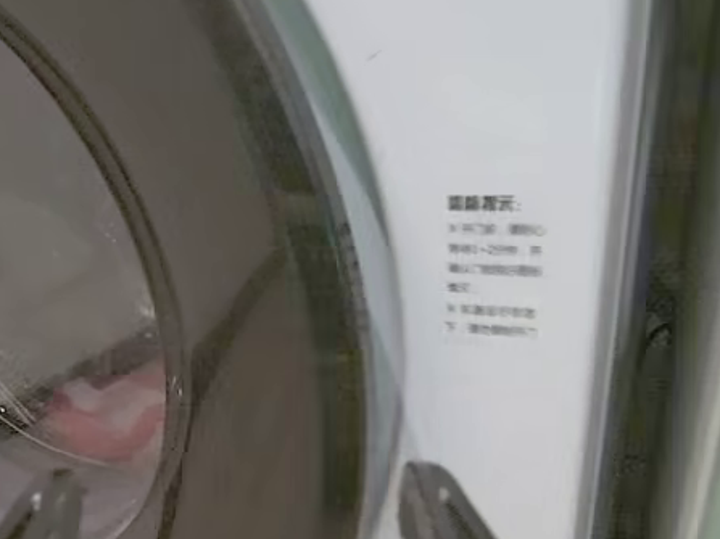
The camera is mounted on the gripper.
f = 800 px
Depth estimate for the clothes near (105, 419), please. Depth: 14.9 inches.
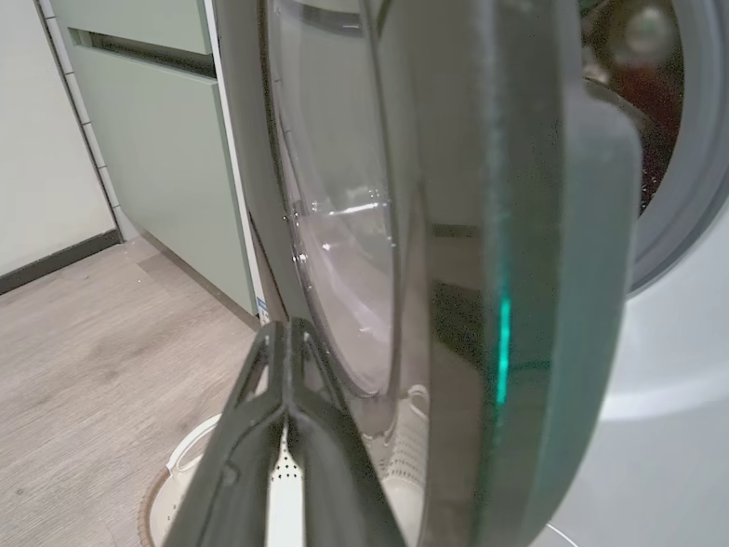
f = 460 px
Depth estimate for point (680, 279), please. Depth: 11.6 inches.
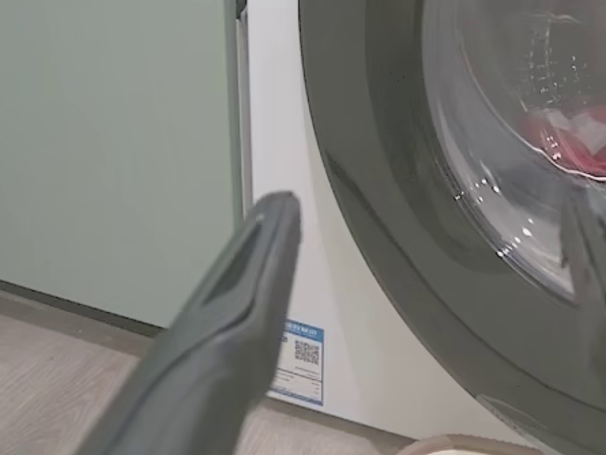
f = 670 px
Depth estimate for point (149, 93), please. Depth: 24.6 inches.
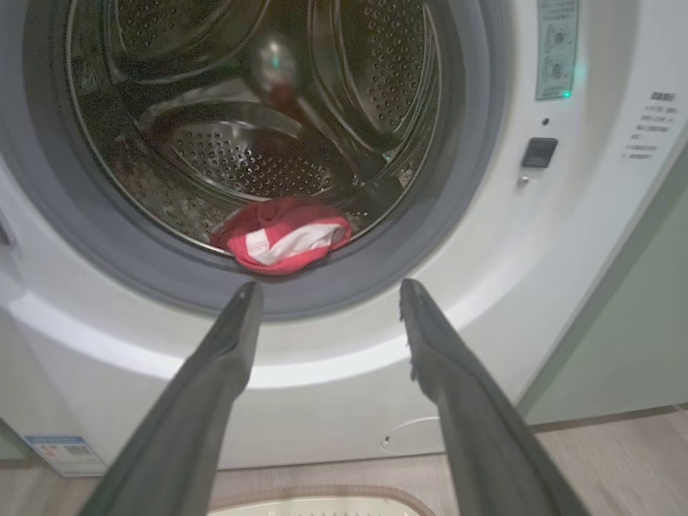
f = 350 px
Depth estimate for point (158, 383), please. Depth: 13.7 inches.
